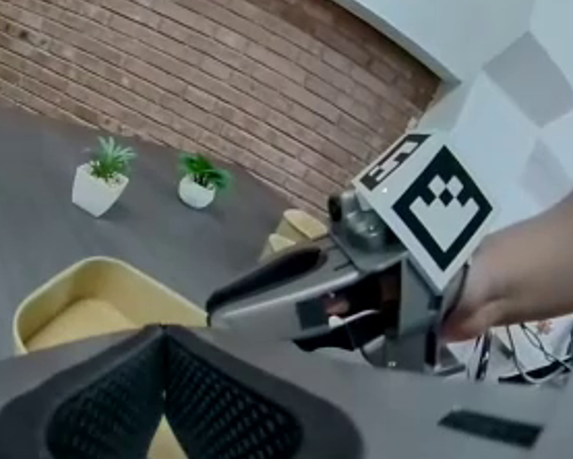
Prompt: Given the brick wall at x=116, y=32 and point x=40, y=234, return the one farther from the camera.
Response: The brick wall at x=116, y=32

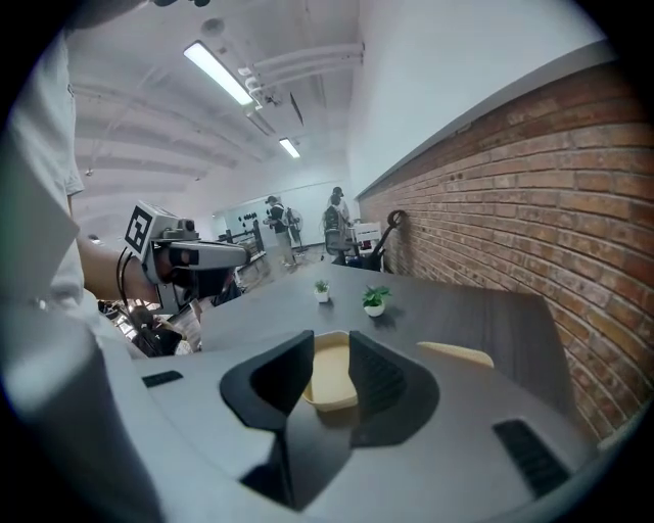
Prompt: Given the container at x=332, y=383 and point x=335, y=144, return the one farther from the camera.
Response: Point x=335, y=144

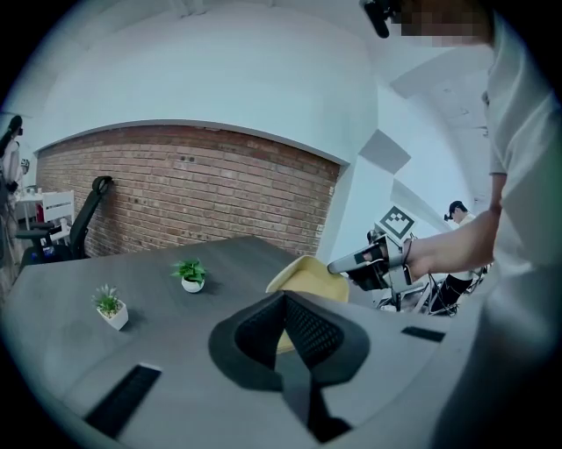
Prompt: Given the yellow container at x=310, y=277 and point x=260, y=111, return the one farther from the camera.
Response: Point x=260, y=111

